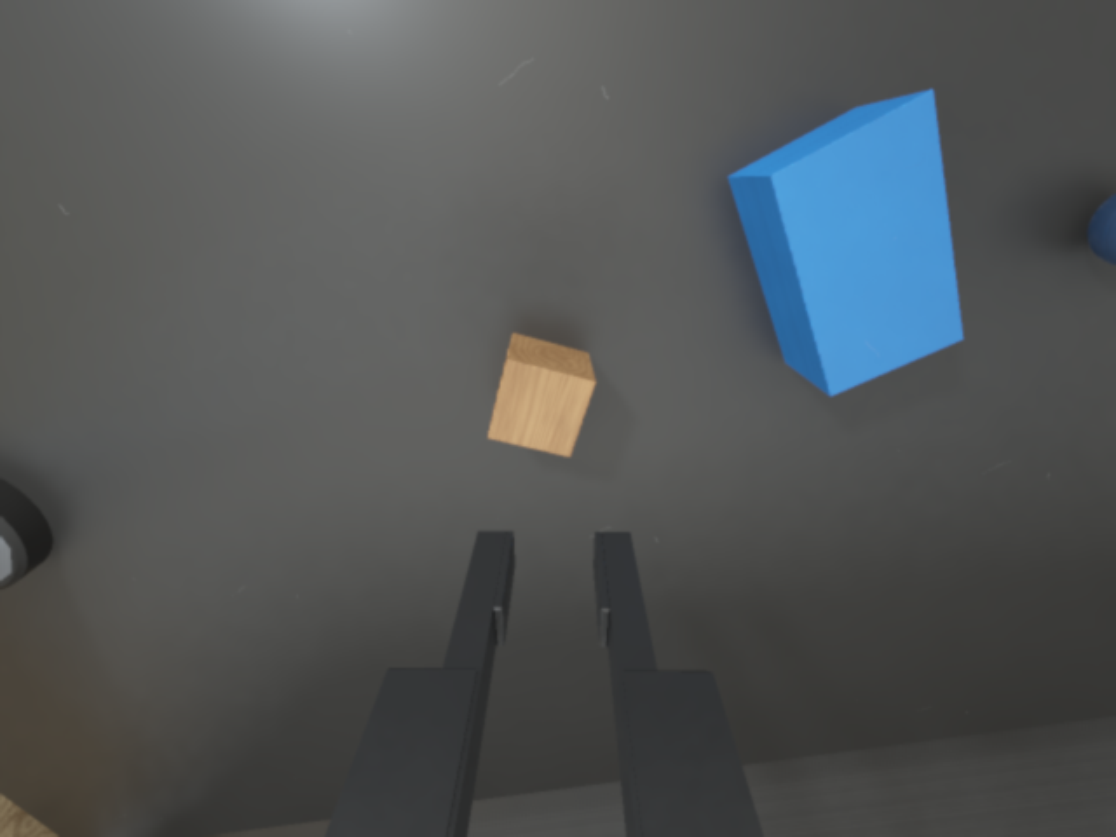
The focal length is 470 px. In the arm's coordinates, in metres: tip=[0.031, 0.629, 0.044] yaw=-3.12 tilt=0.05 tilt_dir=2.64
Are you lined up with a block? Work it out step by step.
Block: pixel (543, 396)
Going straight down, the gripper lands at: (550, 409)
Error right in the picture ~ -0.003 m
Error up in the picture ~ 0.007 m
Picture right, in the arm's axes = (cos(yaw), sin(yaw)) = (cos(-3.12), sin(-3.12)) = (-1.000, -0.022)
Picture up, in the arm's axes = (-sin(yaw), cos(yaw)) = (0.022, -1.000)
Move = error right * picture right + error up * picture up = -0.003 * (-1.000, -0.022) + 0.007 * (0.022, -1.000) = (0.003, -0.007) m
Goal = tip + move = (0.031, 0.629) + (0.003, -0.007) = (0.034, 0.622) m
Distance to move = sqrt(0.003**2 + (-0.007)**2) = 0.008 m
Lined up (within 0.02 m)? 0.008 < 0.02, so yes
